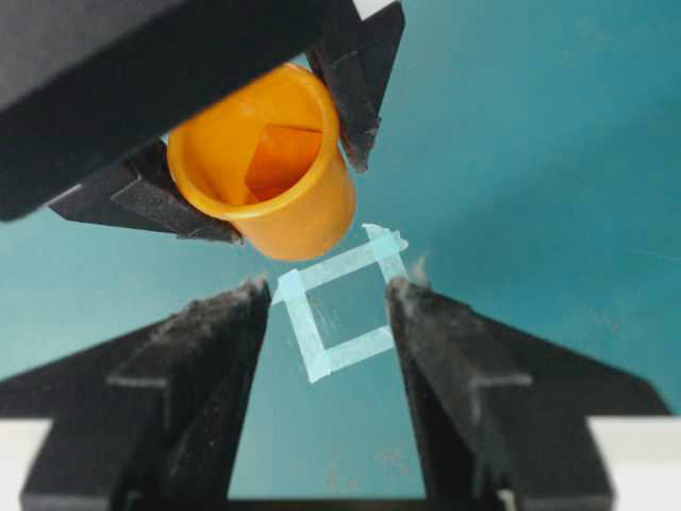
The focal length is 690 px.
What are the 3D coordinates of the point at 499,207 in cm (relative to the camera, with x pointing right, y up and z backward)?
(8.2, 2.9, -34.8)

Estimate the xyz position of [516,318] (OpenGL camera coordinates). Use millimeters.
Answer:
(86, -25, -328)

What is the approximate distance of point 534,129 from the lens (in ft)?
1.17

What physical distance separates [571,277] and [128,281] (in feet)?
0.77

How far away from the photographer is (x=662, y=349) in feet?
1.01

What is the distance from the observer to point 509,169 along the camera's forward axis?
0.35 metres

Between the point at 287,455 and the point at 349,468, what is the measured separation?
0.03 m

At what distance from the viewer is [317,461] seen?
0.33 metres

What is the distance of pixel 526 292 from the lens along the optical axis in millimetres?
331

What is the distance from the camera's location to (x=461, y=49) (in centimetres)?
38.4

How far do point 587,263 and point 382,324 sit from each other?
102 mm

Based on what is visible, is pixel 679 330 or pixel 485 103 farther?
pixel 485 103

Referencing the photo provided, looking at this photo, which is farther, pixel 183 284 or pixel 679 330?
pixel 183 284

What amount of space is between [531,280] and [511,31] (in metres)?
0.14

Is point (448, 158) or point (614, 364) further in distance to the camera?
point (448, 158)

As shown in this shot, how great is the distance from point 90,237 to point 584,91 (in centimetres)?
28.5

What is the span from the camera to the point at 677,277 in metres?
0.32

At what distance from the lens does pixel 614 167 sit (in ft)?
1.12

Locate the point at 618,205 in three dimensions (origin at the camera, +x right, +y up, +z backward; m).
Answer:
(0.137, 0.029, -0.334)

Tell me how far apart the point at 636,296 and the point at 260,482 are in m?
0.20

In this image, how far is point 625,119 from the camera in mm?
348
